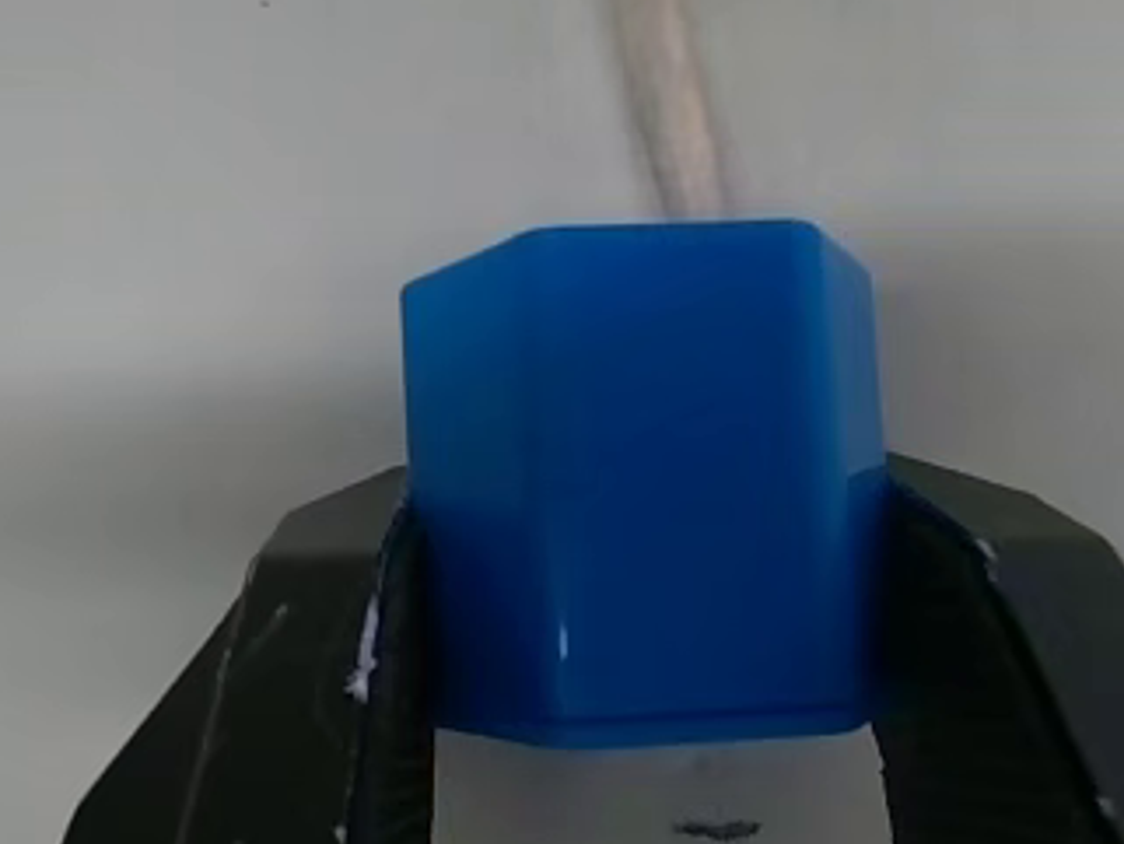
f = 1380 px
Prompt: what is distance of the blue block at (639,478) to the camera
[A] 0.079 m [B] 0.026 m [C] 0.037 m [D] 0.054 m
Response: [A]

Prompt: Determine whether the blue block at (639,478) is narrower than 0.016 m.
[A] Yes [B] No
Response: [B]

